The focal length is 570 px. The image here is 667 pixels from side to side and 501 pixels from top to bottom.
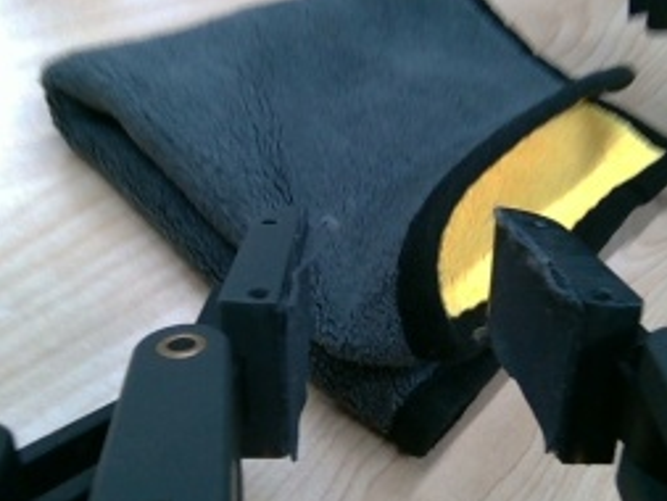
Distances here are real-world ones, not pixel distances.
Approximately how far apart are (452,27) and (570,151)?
0.08 metres

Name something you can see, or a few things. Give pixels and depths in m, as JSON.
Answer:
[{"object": "cloth", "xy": [315, 114], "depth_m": 0.188}]

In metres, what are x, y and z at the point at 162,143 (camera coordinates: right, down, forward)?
(-0.046, -0.029, 0.153)

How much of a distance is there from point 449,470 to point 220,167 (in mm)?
97

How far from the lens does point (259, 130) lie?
17.0 centimetres

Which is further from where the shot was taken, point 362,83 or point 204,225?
point 362,83

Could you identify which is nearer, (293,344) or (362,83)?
(293,344)

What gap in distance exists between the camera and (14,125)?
0.17 meters

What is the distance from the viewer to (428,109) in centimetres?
20.9

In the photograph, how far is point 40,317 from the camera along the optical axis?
0.14m

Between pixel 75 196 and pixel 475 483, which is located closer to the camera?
pixel 475 483

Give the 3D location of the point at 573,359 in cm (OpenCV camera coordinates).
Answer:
(3.1, 1.4, 7.4)

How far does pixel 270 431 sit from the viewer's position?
7.6 centimetres

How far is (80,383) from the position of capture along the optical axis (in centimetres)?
12.9

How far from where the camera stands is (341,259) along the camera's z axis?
0.498ft

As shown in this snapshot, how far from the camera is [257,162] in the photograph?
161 millimetres

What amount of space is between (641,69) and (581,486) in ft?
0.91

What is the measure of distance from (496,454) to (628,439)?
0.08 meters
